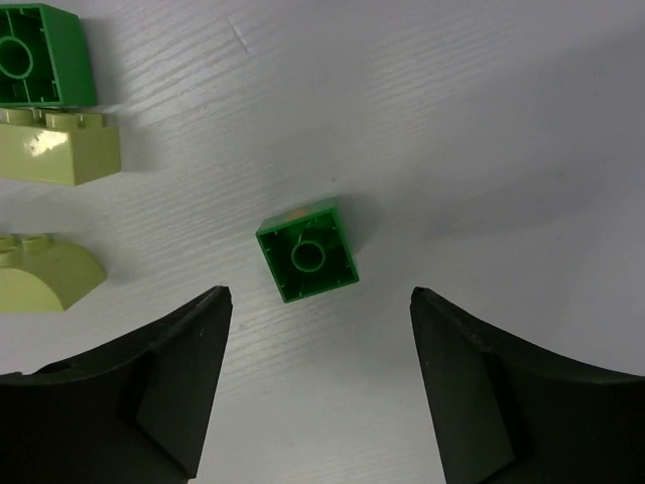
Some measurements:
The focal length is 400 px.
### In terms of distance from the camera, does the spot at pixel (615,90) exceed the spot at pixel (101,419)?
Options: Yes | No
Yes

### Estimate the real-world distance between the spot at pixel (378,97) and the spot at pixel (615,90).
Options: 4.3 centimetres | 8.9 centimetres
8.9 centimetres

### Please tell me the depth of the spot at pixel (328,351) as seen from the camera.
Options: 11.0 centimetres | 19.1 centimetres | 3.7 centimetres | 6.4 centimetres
19.1 centimetres

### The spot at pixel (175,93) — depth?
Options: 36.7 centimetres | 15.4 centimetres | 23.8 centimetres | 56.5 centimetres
15.4 centimetres

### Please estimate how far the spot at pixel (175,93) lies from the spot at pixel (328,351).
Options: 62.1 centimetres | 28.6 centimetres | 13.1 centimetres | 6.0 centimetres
13.1 centimetres

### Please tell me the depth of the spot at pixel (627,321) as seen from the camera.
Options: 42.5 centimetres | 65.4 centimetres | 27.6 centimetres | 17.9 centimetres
17.9 centimetres

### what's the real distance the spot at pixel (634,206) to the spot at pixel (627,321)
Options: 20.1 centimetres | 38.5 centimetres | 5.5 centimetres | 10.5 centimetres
5.5 centimetres

